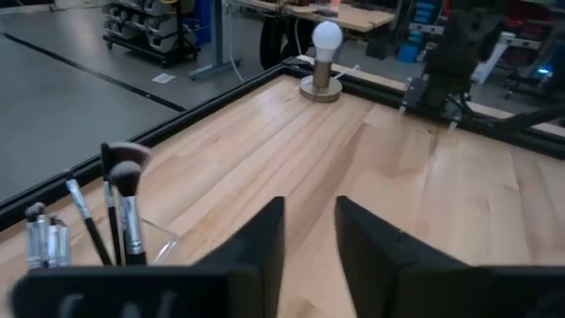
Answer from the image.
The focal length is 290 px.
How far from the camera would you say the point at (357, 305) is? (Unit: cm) 8.4 cm
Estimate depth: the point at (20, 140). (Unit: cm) 176.5 cm
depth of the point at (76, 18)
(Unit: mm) 3817 mm
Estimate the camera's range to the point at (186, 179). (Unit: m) 0.391 m
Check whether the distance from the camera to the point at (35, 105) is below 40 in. No
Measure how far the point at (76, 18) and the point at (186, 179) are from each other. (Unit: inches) 187.6 in
